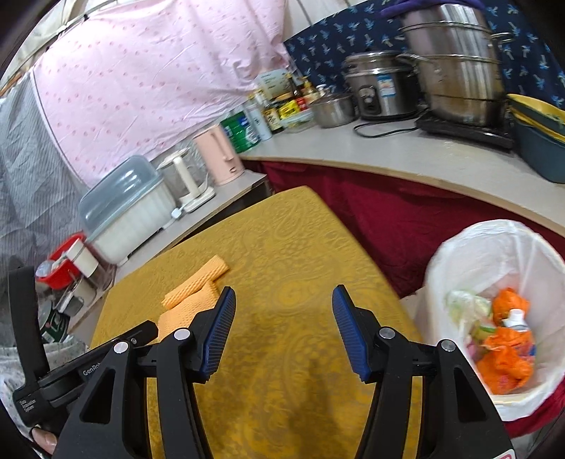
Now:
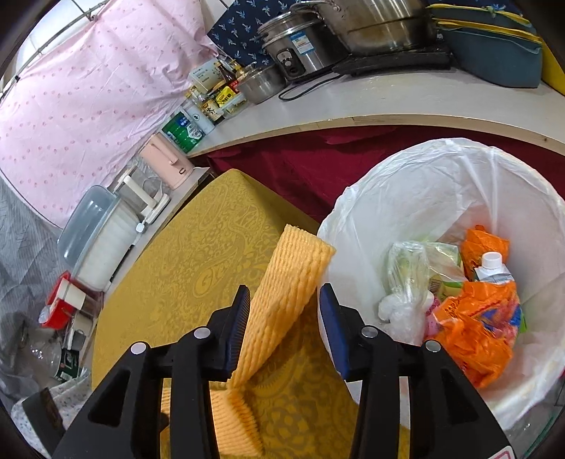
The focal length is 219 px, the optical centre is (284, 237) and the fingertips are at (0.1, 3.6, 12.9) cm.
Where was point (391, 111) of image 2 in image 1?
[470, 185]
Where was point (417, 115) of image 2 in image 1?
[490, 195]
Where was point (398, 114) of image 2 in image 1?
[477, 189]
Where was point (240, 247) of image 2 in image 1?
[336, 268]
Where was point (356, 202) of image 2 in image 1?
[451, 255]
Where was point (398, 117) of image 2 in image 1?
[476, 191]
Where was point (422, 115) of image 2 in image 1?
[494, 196]
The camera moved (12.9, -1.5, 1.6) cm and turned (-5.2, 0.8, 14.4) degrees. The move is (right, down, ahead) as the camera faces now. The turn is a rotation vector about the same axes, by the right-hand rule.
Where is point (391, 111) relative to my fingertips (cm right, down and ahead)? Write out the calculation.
Match in image 1: (470, 185)
Lens distortion: too large to triangulate
Estimated depth: about 23.2 cm
Right of the camera: about 14.3 cm
Down from the camera: about -16.8 cm
From the fingertips = (right, down, depth) - fingertips = (14.3, -16.8, 23.2) - (0.1, 3.6, 12.9) = (14.2, -20.4, 10.3) cm
If I closed now, would that point be between the fingertips? no
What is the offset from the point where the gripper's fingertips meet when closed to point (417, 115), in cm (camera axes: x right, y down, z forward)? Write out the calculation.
Match in image 1: (490, 195)
Lens distortion: too large to triangulate
Estimated depth: about 20.3 cm
Right of the camera: about 16.5 cm
Down from the camera: about -15.0 cm
From the fingertips = (right, down, depth) - fingertips = (16.5, -15.0, 20.3) - (0.1, 3.6, 12.9) = (16.4, -18.6, 7.4) cm
If I closed now, would that point be between the fingertips? no
